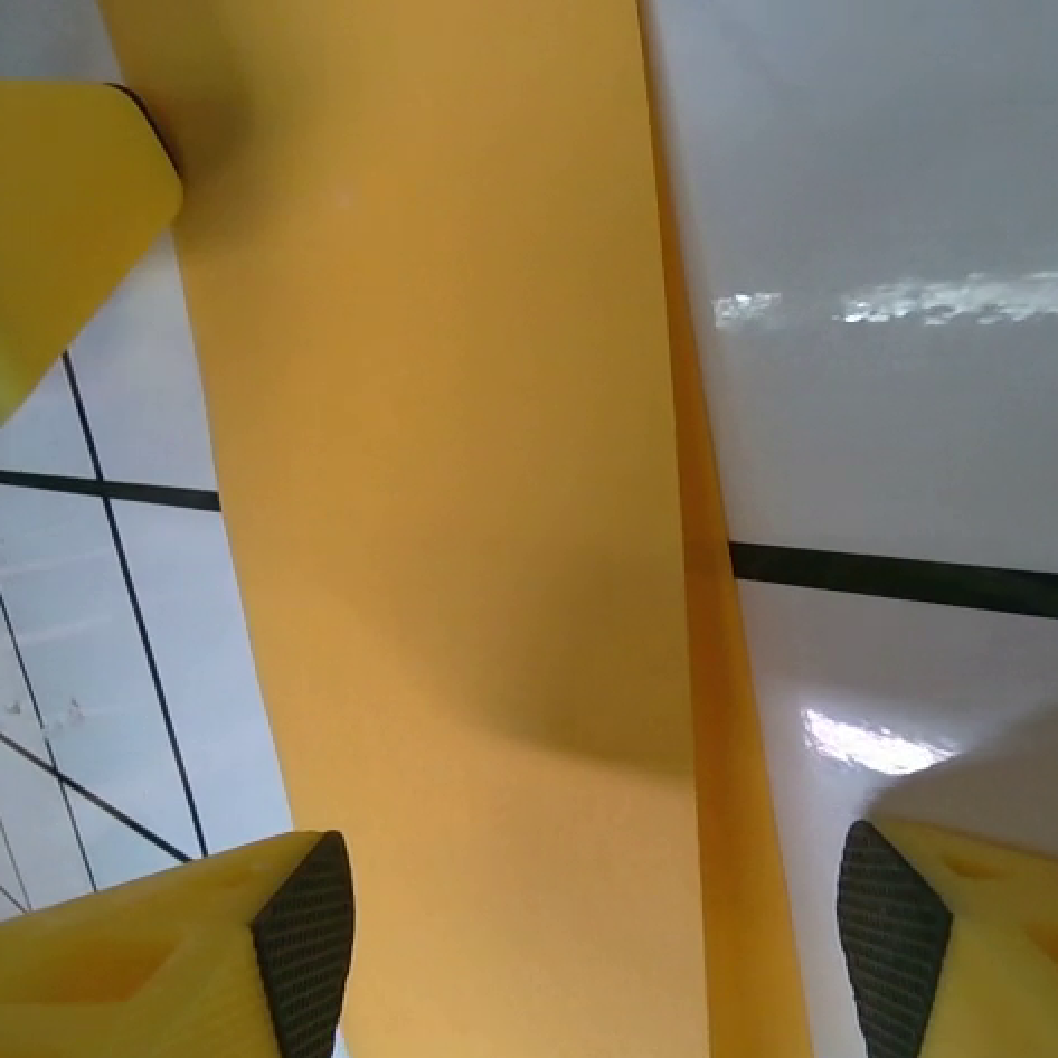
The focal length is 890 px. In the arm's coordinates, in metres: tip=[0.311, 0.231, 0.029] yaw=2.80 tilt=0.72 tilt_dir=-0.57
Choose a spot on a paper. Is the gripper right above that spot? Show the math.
Paper: pixel (468, 495)
Going straight down, the gripper lands at: (686, 799)
Gap right in the picture ≈ -0.033 m
Gap up in the picture ≈ 0.033 m
Picture right, in the arm's axes = (cos(yaw), sin(yaw)) = (cos(2.80), sin(2.80)) = (-0.942, 0.335)
Picture up, in the arm's axes = (-sin(yaw), cos(yaw)) = (-0.335, -0.942)
Move = gap right × picture right + gap up × picture up = -0.033 × (-0.942, 0.335) + 0.033 × (-0.335, -0.942) = (0.020, -0.042) m
New position = tip + move = (0.311, 0.231) + (0.020, -0.042) = (0.331, 0.189) m
Length of the move = √(0.020² + (-0.042)²) = 0.047 m
Lined up (within 0.02 m)? 0.047 ≥ 0.02, so no
